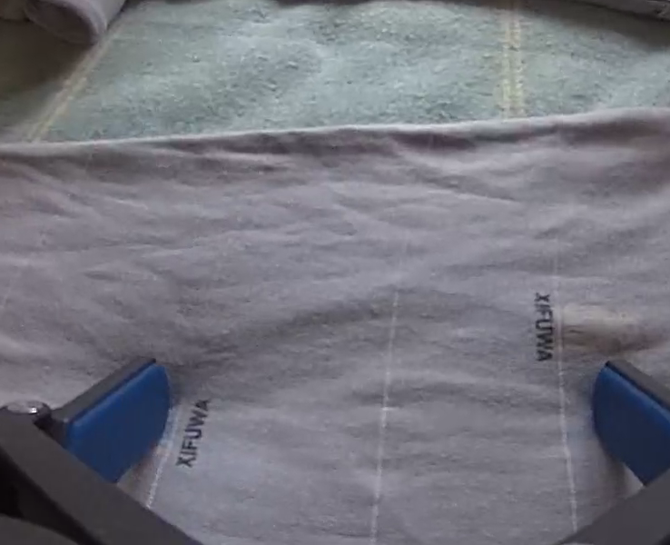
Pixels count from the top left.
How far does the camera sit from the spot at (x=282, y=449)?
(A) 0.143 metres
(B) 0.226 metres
(A) 0.143 metres
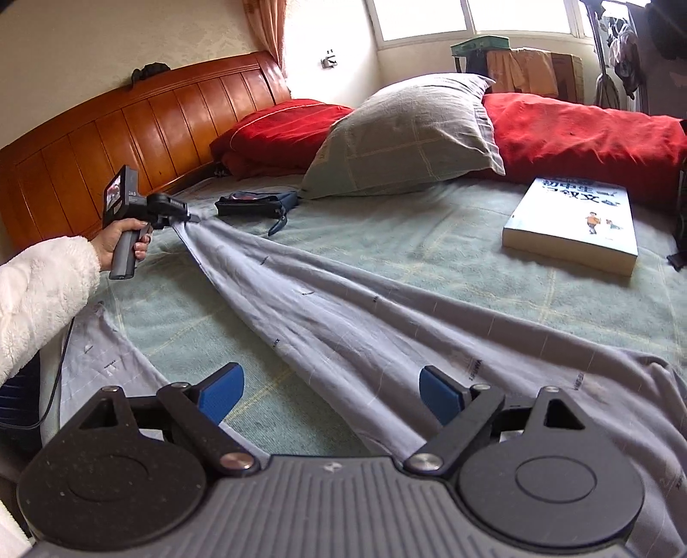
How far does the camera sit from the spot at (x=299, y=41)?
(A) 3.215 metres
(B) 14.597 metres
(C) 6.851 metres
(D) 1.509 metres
(D) 1.509 metres
